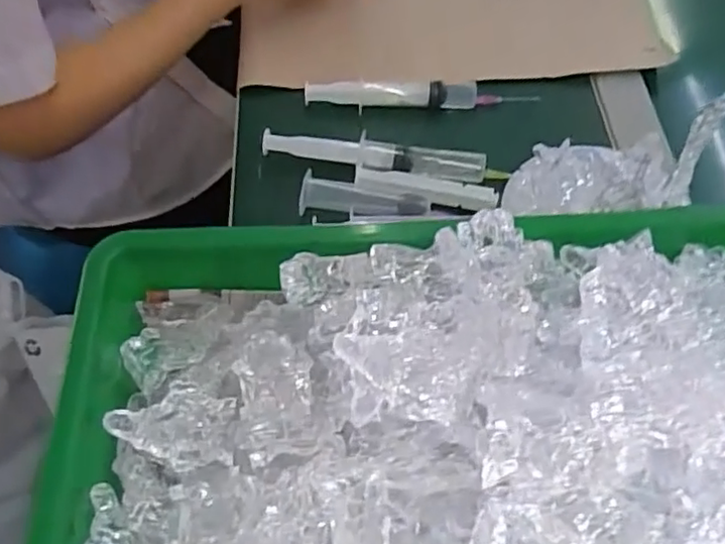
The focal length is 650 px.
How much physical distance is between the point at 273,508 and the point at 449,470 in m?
0.08

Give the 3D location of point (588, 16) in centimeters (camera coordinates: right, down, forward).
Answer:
(26.6, -30.1, 78.0)

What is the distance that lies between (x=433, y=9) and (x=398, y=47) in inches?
3.06

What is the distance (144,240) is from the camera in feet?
1.17

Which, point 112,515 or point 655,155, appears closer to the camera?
point 112,515

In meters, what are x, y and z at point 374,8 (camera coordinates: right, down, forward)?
(0.013, -0.288, 0.712)

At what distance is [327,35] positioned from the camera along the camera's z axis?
75.0 cm

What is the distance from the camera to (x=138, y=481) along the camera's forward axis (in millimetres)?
318

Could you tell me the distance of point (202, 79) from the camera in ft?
2.22

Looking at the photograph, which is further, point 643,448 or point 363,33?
point 363,33

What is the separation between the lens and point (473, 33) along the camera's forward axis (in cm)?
79.3

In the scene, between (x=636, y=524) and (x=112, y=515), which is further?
(x=112, y=515)

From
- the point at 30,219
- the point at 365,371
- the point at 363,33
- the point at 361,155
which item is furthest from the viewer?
the point at 363,33

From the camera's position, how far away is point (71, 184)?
620mm

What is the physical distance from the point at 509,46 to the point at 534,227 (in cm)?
53.0

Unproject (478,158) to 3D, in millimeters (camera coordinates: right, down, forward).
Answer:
(86, -84, 489)

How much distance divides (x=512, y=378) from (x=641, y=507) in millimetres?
72

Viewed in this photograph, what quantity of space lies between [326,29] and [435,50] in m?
0.15

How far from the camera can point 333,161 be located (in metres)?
0.50

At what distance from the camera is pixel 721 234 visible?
378 mm

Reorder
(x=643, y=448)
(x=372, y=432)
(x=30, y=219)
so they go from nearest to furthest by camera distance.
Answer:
(x=643, y=448) → (x=372, y=432) → (x=30, y=219)

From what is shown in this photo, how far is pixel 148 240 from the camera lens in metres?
0.36
